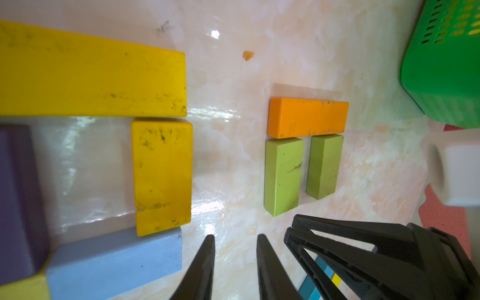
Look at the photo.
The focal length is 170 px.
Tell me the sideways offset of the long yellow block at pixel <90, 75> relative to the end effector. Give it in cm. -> left: 6cm
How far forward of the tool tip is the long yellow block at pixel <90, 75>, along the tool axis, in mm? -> 10mm
